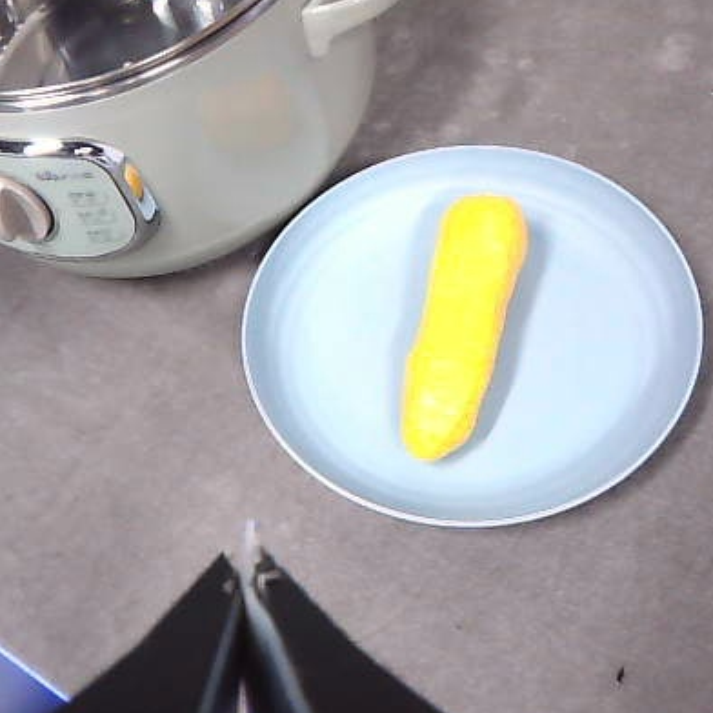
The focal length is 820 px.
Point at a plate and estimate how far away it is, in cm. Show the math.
Position in the image: (324, 370)
Opposite edges: (241, 337), (704, 337)
Size in pixels = 704 - 241 = 463 px
Real size ≈ 20.0 cm
Depth = focal length * real size / size in pixels = 820 * 20.0 / 463 = 35.4 cm
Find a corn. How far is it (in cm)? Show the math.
Position in the image: (462, 324)
Opposite edges: (427, 461), (494, 195)
Size in pixels = sqrt((494 - 427)^2 + (461 - 195)^2) = 274 px
Real size ≈ 12.8 cm
Depth = focal length * real size / size in pixels = 820 * 12.8 / 274 = 38.3 cm
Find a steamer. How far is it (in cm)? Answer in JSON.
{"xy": [197, 140], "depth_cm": 35.1}
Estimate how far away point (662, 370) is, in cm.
35.3
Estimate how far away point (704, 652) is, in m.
0.31
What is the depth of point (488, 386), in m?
0.37
